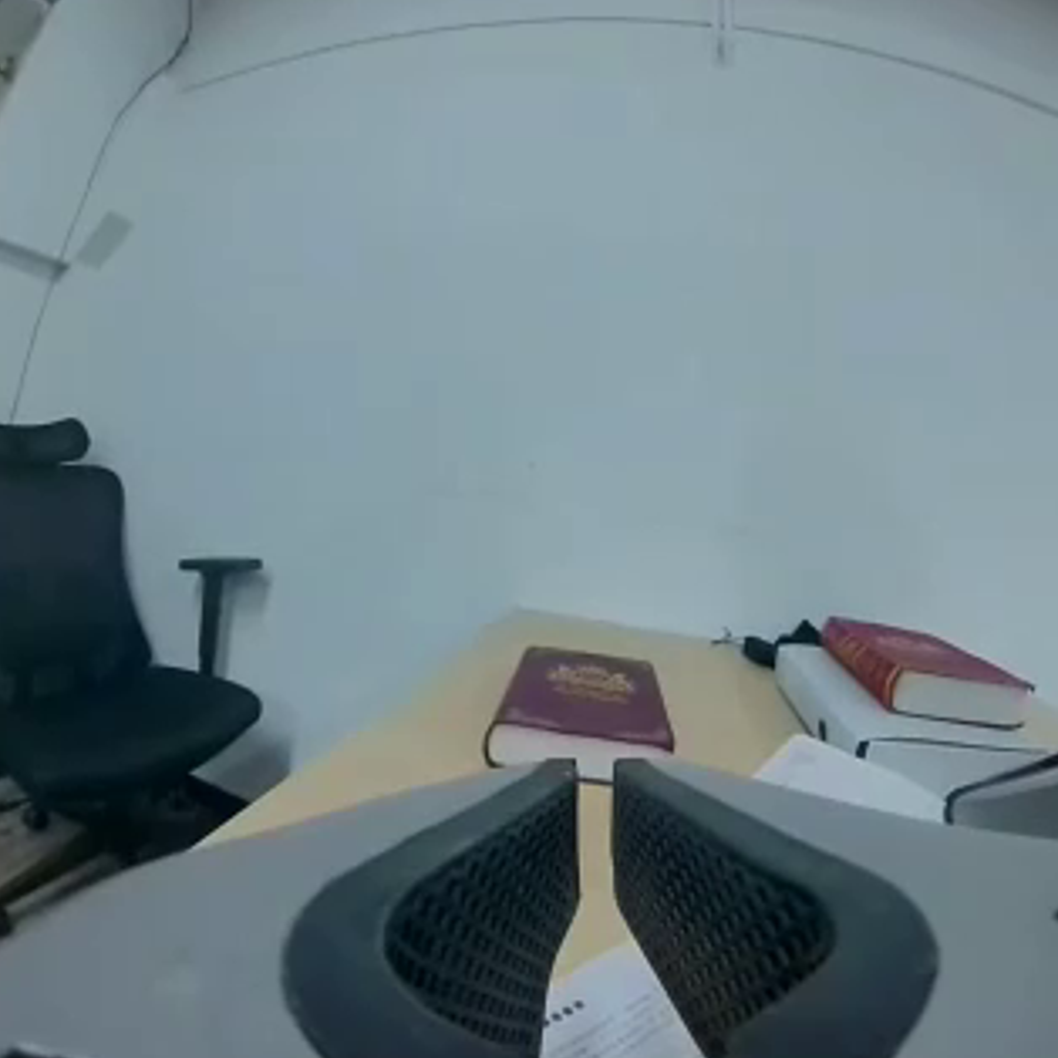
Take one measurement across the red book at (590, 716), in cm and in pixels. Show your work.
Actual span ≈ 15.6 cm
Opposite edges: (499, 701), (672, 730)
Span in the image = √((672 - 499)² + (730 - 701)²) = 175 px
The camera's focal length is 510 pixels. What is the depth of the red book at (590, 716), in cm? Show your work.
Depth = focal length × actual span / span in the image = 510 × 15.6 / 175 = 45.5 cm
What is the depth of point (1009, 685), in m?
0.425
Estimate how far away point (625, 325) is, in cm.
93.7
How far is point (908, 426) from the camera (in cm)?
87.9
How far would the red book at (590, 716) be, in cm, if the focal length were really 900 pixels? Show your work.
Depth = focal length × actual span / span in the image = 900 × 15.6 / 175 = 80.2 cm
